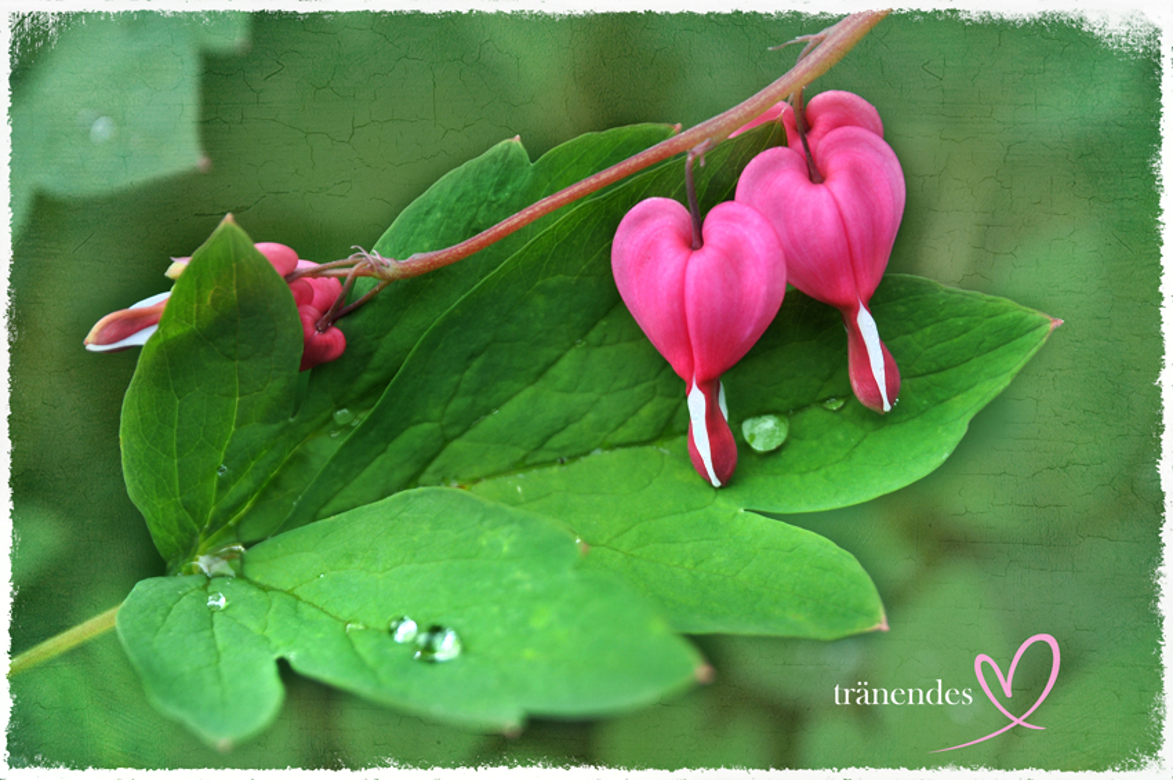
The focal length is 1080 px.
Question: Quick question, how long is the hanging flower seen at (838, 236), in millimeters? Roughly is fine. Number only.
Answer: 32

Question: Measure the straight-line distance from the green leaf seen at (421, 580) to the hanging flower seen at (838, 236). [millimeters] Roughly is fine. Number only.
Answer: 53

